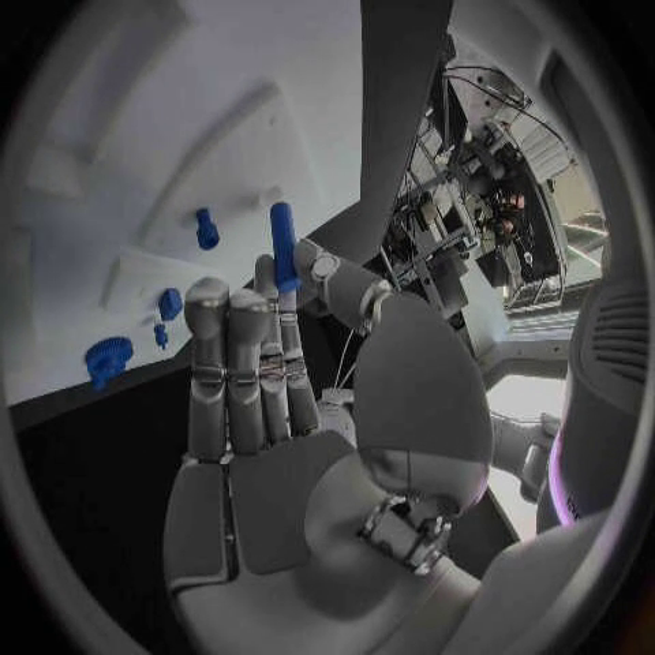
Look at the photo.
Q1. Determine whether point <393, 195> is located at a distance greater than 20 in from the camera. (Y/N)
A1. N.

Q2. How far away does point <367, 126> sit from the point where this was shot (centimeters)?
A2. 10.9 cm.

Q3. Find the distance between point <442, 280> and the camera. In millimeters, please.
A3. 1101 mm.

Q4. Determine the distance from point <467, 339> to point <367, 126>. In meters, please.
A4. 4.056 m.

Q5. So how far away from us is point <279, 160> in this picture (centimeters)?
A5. 9.8 cm.

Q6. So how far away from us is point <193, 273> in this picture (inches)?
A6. 5.6 in.

